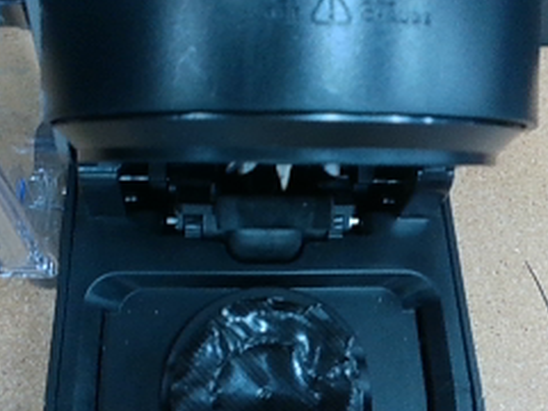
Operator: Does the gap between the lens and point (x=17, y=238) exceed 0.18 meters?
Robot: Yes.
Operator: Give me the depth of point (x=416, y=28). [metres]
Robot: 0.112 meters.
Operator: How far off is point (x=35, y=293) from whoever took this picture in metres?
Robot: 0.469 meters.
